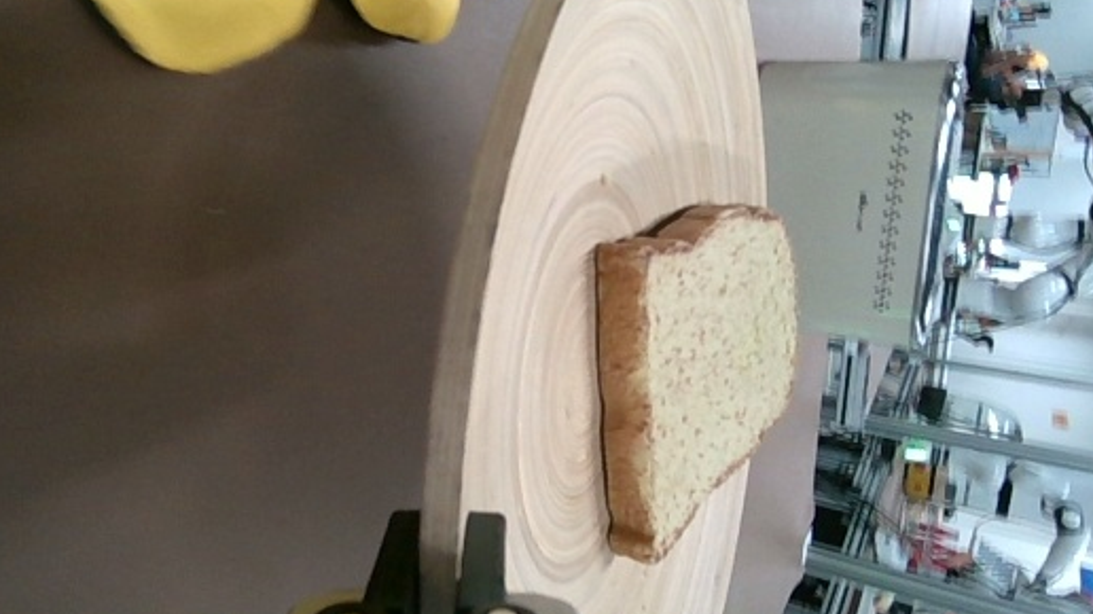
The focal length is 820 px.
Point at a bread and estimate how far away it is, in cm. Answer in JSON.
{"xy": [693, 293], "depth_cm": 25.9}
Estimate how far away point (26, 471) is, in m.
0.216
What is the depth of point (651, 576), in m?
0.287
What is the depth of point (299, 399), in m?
0.303
